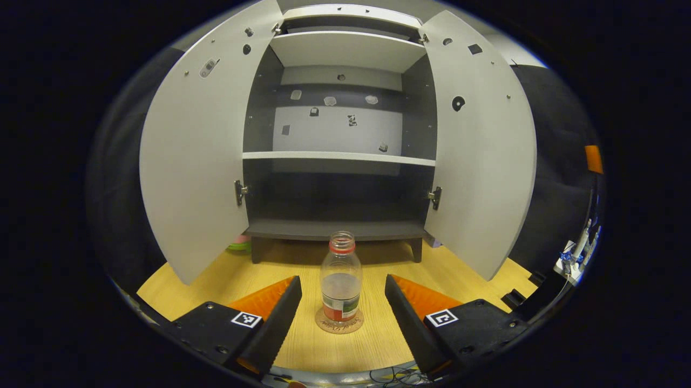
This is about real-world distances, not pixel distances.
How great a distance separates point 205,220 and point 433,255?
0.581 m

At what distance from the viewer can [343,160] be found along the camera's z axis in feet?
1.917

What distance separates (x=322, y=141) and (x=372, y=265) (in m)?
0.495

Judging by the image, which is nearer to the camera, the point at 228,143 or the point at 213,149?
the point at 213,149

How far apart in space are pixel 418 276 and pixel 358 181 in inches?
15.80

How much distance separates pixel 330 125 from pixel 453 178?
1.527ft

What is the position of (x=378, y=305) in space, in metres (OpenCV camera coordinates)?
(0.069, 0.255, 0.284)

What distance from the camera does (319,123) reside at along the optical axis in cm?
57.3

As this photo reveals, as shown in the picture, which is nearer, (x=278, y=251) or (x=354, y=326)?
(x=354, y=326)

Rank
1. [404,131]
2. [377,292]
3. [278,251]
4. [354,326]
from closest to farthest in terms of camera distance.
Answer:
[354,326], [377,292], [278,251], [404,131]

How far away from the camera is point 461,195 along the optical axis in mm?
276

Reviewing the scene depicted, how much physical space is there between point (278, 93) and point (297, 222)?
0.559 metres

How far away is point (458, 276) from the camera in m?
0.349

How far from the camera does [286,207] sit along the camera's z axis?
50.2cm

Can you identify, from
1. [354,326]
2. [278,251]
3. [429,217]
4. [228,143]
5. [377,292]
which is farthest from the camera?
[278,251]

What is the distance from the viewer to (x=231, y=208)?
0.935ft

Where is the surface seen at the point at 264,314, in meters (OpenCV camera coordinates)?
(-0.051, 0.086, 0.077)

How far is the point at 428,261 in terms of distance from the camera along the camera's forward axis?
434 millimetres

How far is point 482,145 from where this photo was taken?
0.212m

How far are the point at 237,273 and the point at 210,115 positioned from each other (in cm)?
40.3

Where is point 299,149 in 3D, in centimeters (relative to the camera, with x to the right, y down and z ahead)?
(-16.7, -19.6, 59.6)

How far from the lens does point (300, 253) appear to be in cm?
46.5

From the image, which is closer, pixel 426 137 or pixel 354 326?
pixel 354 326
